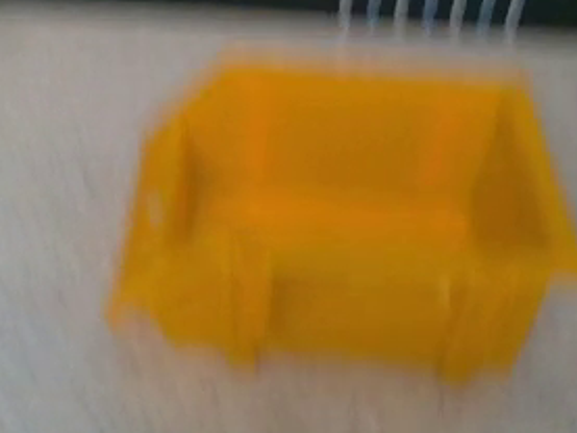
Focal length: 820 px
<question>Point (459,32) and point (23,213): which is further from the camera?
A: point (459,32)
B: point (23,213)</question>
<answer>A</answer>
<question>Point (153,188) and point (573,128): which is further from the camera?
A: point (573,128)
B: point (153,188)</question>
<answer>A</answer>
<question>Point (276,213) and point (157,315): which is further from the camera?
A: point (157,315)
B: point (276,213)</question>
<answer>B</answer>
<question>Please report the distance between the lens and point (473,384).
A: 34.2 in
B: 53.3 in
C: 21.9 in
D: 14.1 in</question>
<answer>D</answer>
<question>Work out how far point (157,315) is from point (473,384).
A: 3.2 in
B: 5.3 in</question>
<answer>B</answer>
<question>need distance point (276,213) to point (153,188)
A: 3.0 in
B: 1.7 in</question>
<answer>A</answer>
